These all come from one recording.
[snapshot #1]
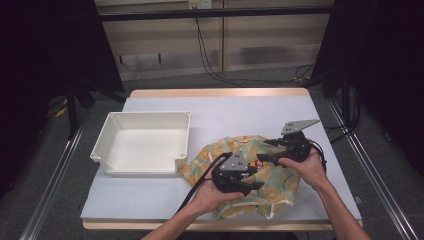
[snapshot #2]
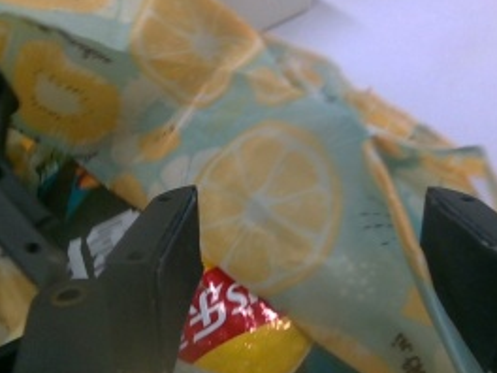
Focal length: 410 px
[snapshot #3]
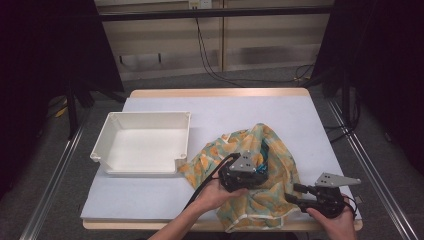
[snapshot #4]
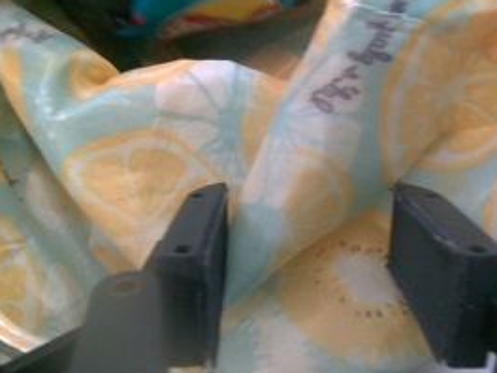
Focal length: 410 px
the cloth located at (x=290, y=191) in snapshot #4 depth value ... 8.6 cm.
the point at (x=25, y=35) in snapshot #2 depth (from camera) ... 16.6 cm.
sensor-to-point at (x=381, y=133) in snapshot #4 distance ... 9.0 cm.
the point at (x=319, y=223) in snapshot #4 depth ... 9.0 cm.
